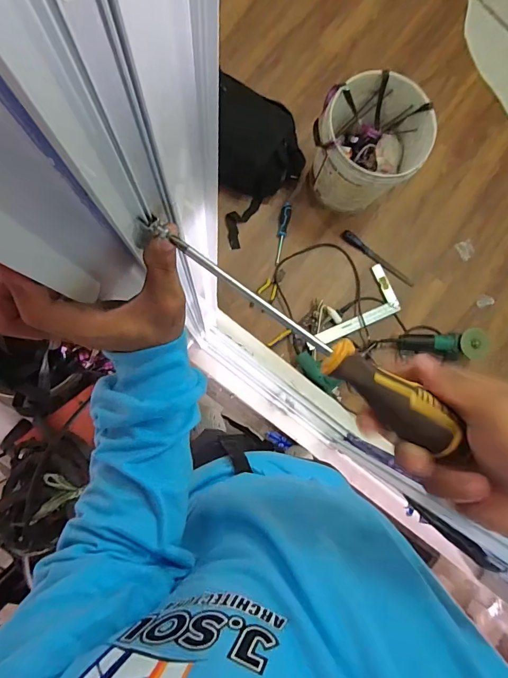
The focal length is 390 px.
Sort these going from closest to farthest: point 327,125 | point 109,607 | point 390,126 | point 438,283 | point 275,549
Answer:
point 109,607 → point 275,549 → point 327,125 → point 390,126 → point 438,283

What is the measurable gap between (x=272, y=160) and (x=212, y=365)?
2.280ft

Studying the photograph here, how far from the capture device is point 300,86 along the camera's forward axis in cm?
146.5

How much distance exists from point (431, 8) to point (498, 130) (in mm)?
562

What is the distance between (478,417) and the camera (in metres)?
0.22

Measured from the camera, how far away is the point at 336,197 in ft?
4.16

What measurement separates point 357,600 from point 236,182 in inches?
52.75

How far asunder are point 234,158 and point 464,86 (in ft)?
3.15

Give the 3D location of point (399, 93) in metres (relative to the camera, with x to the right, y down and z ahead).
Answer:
(0.426, -0.719, 1.151)

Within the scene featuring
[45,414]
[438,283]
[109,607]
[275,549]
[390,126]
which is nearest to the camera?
[109,607]

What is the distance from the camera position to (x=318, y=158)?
127.5 centimetres

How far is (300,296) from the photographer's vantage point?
1348mm

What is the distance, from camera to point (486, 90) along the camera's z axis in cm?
149.3

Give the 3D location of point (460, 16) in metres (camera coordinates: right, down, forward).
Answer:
(0.804, -1.256, 1.531)

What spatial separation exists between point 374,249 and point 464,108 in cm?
67.6

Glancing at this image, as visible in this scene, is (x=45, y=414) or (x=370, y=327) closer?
(x=45, y=414)

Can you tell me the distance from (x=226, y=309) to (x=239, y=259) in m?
0.18

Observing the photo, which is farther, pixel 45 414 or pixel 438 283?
pixel 438 283

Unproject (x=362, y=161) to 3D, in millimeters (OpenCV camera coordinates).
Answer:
(355, -580, 1282)

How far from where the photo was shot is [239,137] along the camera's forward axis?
1279 millimetres

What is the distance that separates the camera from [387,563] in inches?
11.27

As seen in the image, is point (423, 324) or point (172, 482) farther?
point (423, 324)

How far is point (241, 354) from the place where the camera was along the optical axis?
1.27 meters
